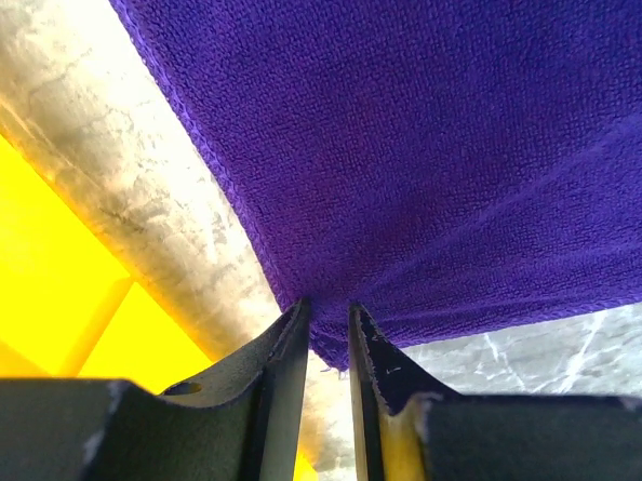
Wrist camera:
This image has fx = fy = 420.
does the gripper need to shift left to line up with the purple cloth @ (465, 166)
no

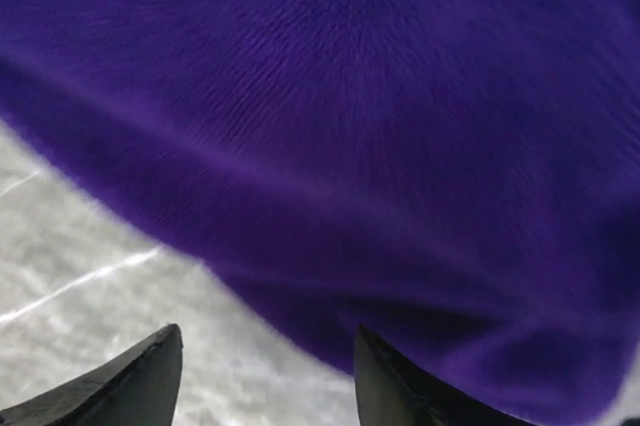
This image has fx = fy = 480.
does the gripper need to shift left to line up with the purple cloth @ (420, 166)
no

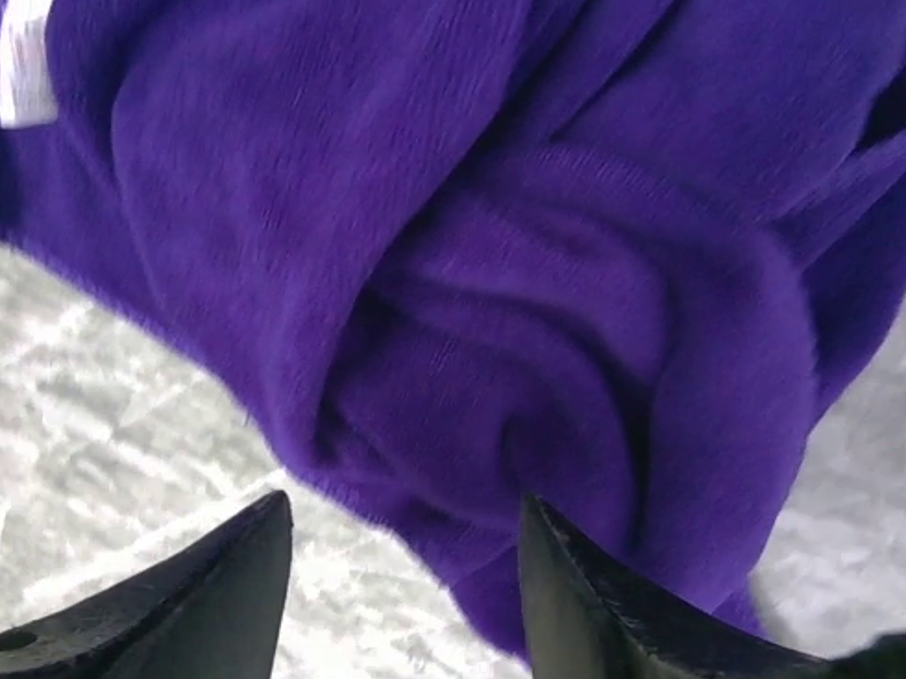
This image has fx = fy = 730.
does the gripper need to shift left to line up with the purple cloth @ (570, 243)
no

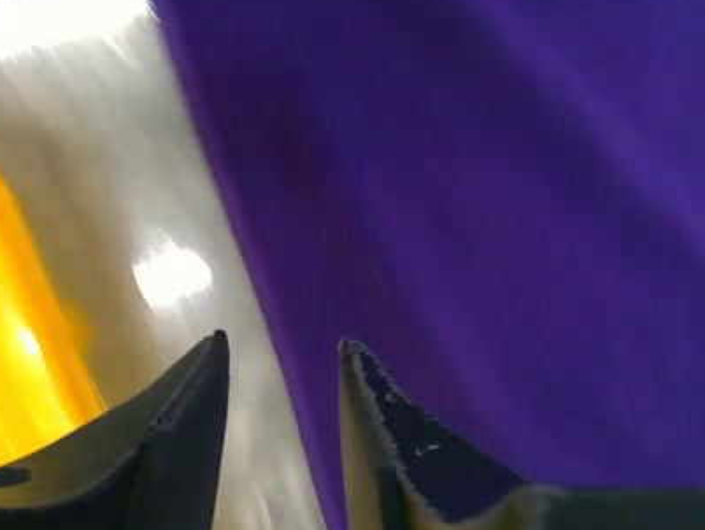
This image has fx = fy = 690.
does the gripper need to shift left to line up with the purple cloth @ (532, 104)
no

